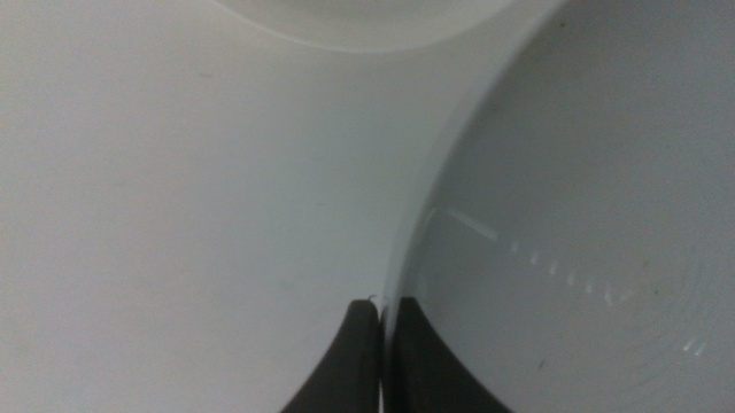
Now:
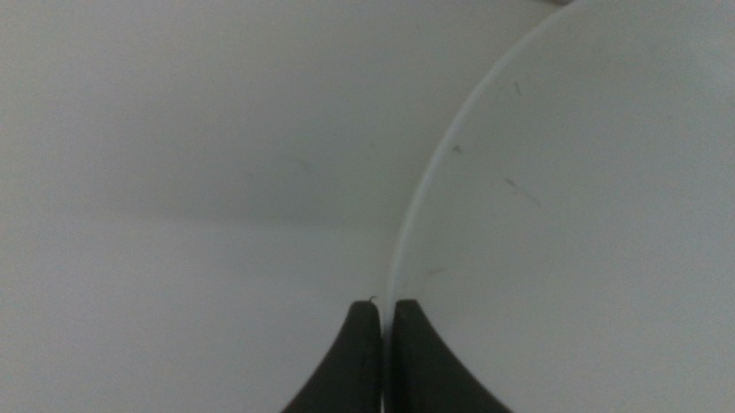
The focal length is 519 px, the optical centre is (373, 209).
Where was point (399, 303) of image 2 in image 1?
on the gripper
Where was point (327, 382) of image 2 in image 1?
on the gripper
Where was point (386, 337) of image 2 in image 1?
on the gripper
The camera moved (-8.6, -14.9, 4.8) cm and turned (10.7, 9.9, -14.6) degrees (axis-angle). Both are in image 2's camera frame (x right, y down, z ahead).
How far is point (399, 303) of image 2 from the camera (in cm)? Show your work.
In image 1: it moves with the camera, so can't triangulate
Depth ≈ 11.4 cm
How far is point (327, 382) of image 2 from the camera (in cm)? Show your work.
In image 1: it moves with the camera, so can't triangulate
Depth ≈ 8.2 cm
